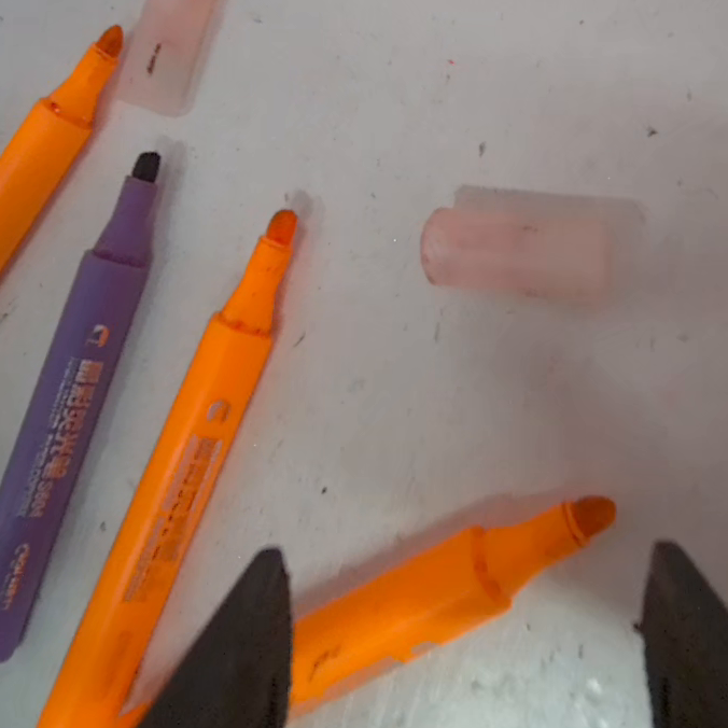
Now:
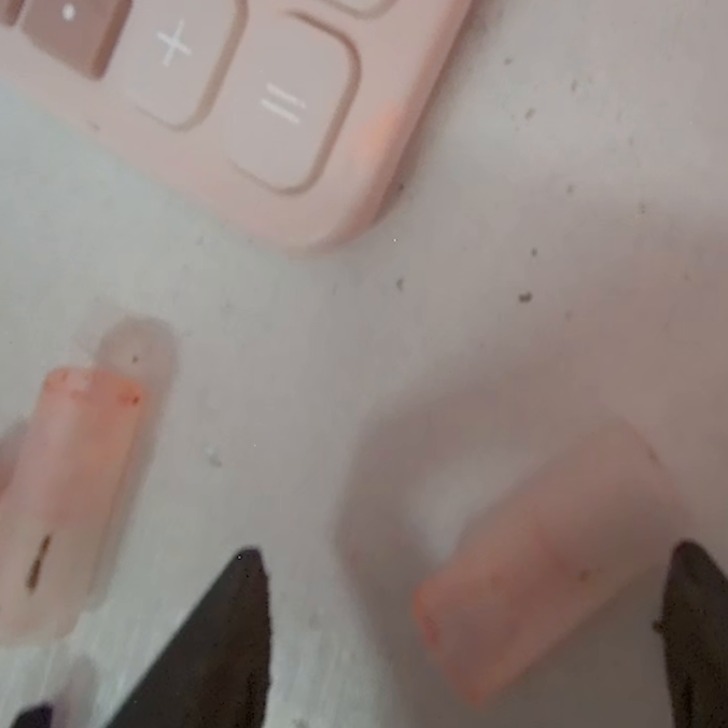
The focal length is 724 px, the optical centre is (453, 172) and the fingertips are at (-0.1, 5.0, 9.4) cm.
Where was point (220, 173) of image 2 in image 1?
out of view
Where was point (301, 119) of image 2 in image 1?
out of view
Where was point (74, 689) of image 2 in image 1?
[173, 154]
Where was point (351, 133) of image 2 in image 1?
out of view
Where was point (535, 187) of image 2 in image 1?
out of view
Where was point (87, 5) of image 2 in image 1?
out of view
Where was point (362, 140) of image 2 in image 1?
out of view
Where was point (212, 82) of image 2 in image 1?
out of view
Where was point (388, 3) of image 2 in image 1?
out of view
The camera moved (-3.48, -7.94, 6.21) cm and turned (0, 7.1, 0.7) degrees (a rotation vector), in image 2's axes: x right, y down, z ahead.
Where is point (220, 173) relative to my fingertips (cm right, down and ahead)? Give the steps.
In image 1: out of view, so can't triangulate
Depth by eye ~ 11.1 cm
Right of the camera = (x - centre x) * depth / focal length = (220 - 453) * 11.1 / 724 = -3.6 cm
Down from the camera = (y - centre y) * depth / focal length = (173 - 172) * 11.1 / 724 = 0.0 cm
From the fingertips = (right, down, depth) - fingertips = (-3.6, 0.0, 11.1) - (-0.1, 5.0, 9.4) = (-3.5, -5.0, 1.7) cm
Would the fingertips close on that exact spot? no
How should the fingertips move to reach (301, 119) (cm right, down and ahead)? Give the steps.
In image 1: out of view, so can't triangulate
Depth by eye ~ 10.6 cm
Right of the camera = (x - centre x) * depth / focal length = (301 - 453) * 10.6 / 724 = -2.2 cm
Down from the camera = (y - centre y) * depth / focal length = (119 - 172) * 10.6 / 724 = -0.8 cm
From the fingertips = (right, down, depth) - fingertips = (-2.2, -0.8, 10.6) - (-0.1, 5.0, 9.4) = (-2.1, -5.8, 1.2) cm
Would the fingertips close on that exact spot? no
